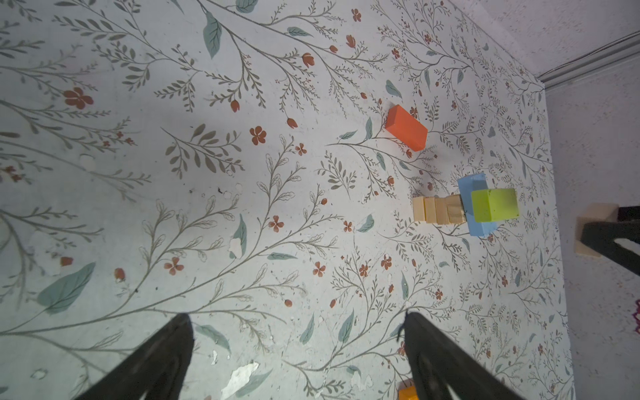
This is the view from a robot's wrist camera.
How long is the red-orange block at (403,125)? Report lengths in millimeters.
I'd put the red-orange block at (403,125) at 65 mm.
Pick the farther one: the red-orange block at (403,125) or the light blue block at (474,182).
That's the red-orange block.
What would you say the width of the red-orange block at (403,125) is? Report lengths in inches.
Looks like 1.4 in.
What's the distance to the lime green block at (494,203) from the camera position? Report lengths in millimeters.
220 mm or so.
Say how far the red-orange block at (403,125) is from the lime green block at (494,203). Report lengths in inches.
Close to 5.0 in.
